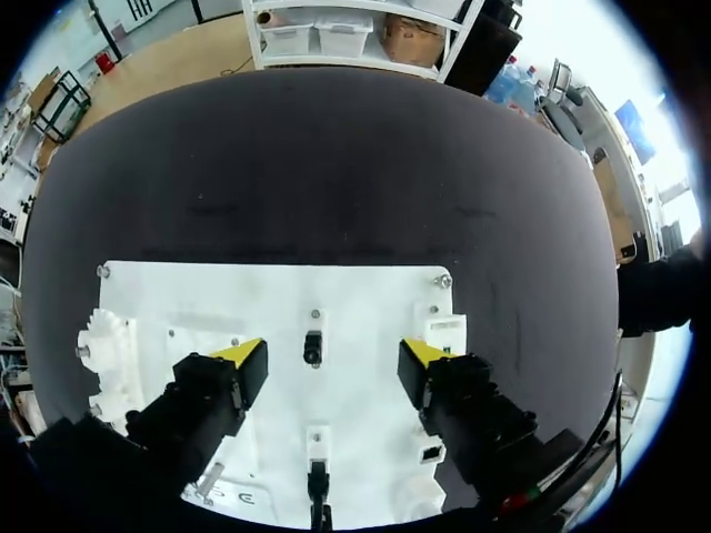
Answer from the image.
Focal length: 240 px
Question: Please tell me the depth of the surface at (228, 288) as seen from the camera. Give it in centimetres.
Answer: 13.8 centimetres

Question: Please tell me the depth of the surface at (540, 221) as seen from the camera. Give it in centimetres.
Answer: 18.0 centimetres

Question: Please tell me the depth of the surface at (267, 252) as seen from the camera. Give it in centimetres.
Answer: 15.1 centimetres

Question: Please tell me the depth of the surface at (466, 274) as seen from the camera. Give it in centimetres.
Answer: 16.0 centimetres

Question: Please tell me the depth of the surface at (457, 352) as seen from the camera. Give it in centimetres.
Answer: 12.1 centimetres

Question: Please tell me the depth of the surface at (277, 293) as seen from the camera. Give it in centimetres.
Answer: 14.0 centimetres

